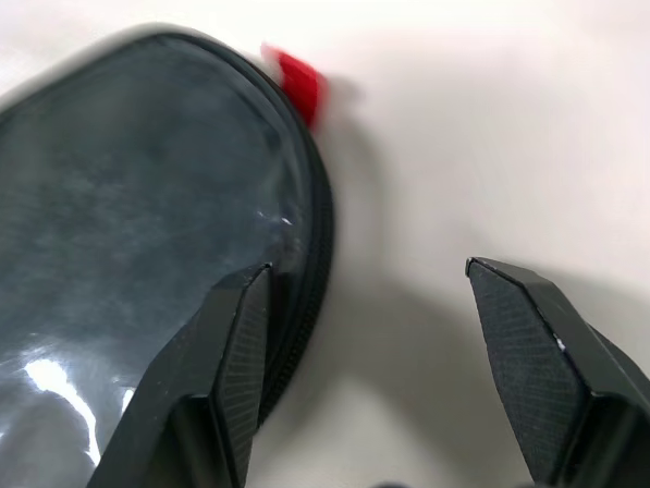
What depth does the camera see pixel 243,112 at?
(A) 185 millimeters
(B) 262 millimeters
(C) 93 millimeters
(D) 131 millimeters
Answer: D
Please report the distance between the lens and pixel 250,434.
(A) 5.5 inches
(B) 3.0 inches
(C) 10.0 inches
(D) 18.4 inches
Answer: B
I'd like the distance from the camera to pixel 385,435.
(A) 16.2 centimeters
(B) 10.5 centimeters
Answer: B
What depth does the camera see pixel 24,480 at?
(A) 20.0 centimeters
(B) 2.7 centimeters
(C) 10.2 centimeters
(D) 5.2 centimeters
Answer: C
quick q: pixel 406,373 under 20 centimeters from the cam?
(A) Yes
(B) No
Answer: A
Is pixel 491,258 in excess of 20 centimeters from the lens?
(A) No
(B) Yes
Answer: A
